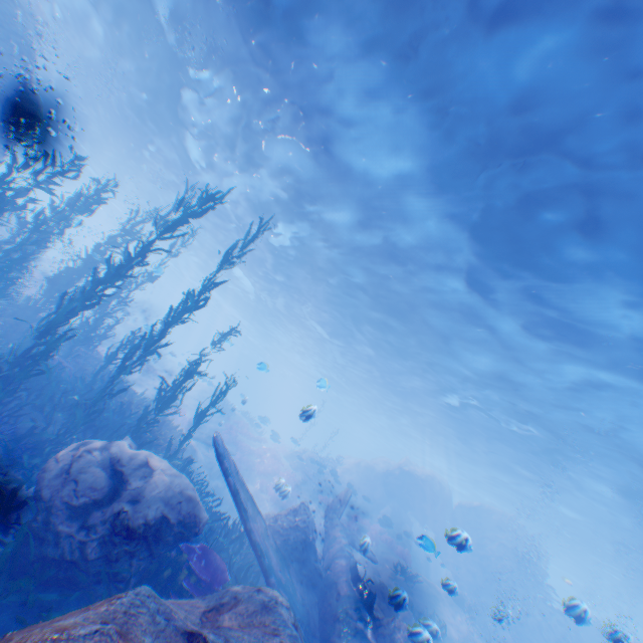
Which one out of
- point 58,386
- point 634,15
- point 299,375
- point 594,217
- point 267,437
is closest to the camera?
point 634,15

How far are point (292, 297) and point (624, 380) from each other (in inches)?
835

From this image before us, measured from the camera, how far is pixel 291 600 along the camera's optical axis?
27.5 ft

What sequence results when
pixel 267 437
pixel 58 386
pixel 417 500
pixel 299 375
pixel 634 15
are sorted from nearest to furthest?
pixel 634 15 < pixel 58 386 < pixel 417 500 < pixel 267 437 < pixel 299 375

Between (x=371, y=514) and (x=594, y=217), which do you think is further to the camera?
(x=371, y=514)

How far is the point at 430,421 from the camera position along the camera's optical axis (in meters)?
30.8

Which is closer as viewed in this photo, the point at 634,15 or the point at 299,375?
the point at 634,15

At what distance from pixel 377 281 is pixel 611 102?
11389 millimetres

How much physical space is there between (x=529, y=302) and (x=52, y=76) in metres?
33.1

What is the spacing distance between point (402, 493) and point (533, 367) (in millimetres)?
19612

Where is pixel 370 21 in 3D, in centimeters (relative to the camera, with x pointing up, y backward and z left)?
(756, -810, -123)

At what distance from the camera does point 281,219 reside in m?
18.4

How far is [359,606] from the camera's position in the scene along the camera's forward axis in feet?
29.0

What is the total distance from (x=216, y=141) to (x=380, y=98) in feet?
33.5

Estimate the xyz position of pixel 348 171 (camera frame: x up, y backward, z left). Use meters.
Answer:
(5.82, -12.46, -1.03)

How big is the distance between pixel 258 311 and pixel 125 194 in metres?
19.1

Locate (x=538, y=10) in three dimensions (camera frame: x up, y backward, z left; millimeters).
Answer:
(6022, -6227, -4193)

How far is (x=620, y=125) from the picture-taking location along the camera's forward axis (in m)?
6.76

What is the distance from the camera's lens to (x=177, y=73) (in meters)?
14.2

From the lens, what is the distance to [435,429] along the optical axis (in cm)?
3177

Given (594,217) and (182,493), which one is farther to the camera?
(594,217)

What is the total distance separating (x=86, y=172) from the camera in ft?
124

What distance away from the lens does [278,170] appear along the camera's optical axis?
594 inches
